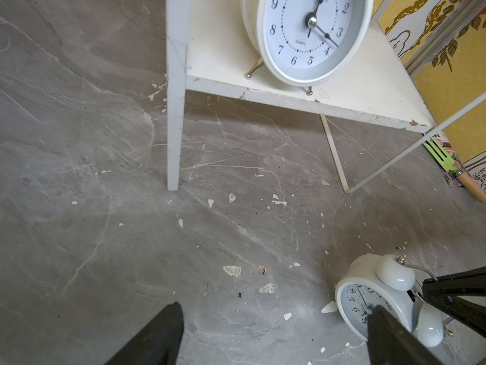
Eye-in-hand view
> Compute the lateral displacement of the clock at (x=305, y=35) from the center of the fingertips.
23 mm right
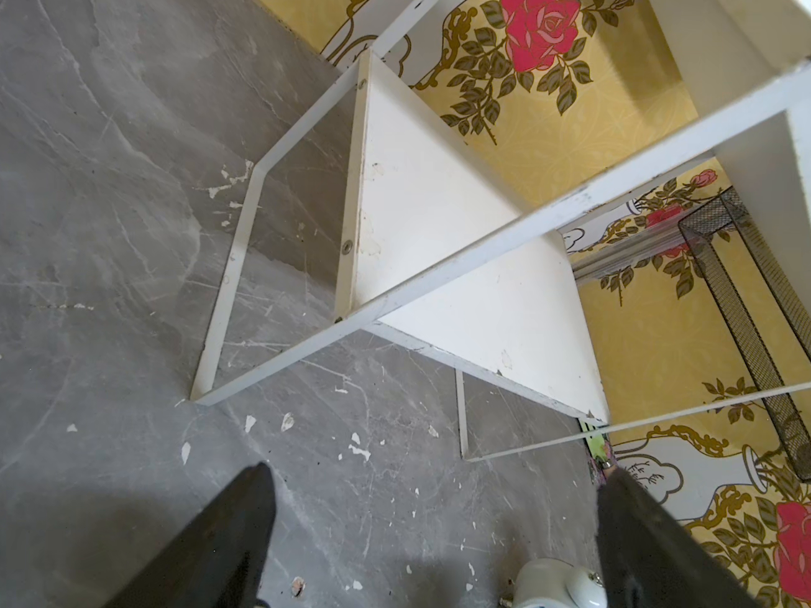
> Compute the lateral displacement of the round white twin-bell alarm clock from the center of the fingertips.
114 mm right
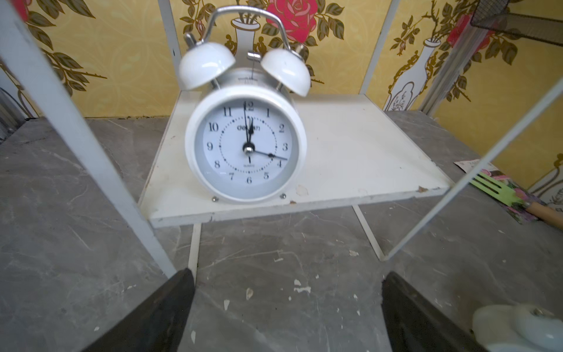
> Compute the lateral displacement of the round twin-bell clock from the center of the fingertips.
24 mm left
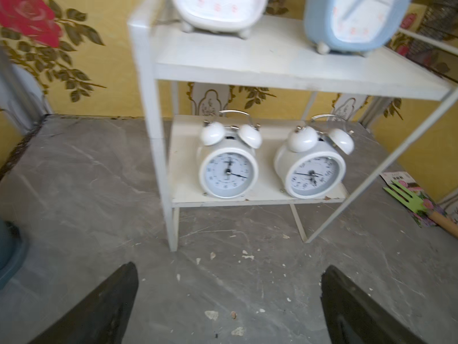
> Compute the lateral displacement of the light blue rounded-square clock from the center of the fingertips.
115 mm right
